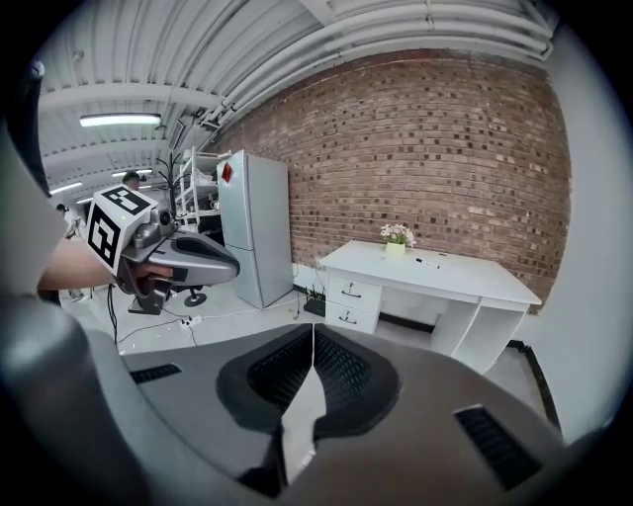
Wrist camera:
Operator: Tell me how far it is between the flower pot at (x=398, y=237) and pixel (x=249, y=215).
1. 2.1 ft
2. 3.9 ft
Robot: 2. 3.9 ft
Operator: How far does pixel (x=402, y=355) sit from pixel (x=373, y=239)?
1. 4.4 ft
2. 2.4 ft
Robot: 1. 4.4 ft
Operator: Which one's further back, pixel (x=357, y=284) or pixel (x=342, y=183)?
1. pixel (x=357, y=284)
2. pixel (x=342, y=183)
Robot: 2. pixel (x=342, y=183)
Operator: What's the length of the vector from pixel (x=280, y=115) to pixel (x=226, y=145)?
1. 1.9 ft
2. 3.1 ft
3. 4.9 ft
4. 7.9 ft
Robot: 3. 4.9 ft
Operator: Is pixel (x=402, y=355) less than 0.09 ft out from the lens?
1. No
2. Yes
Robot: 1. No
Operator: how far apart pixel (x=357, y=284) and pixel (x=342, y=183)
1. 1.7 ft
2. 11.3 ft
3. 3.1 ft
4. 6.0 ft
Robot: 3. 3.1 ft
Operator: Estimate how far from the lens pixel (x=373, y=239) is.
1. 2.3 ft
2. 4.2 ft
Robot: 2. 4.2 ft
